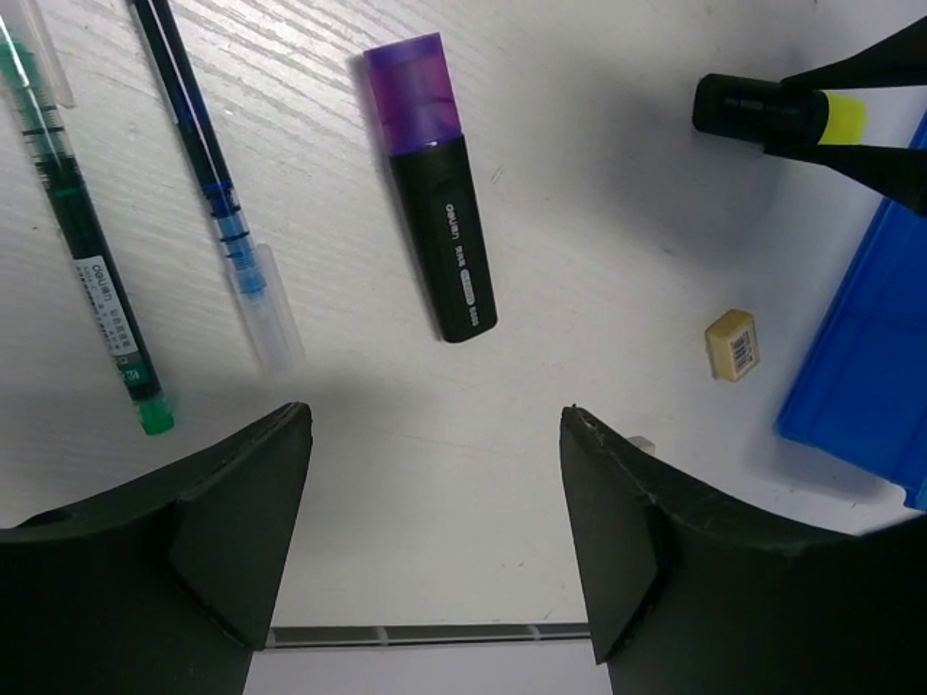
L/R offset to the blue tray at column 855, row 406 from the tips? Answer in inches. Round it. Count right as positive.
9
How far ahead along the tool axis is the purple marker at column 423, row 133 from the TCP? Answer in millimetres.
90
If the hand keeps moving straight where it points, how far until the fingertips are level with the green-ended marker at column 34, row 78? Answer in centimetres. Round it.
6
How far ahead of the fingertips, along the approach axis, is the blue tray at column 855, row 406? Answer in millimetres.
103
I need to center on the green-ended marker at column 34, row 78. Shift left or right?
left
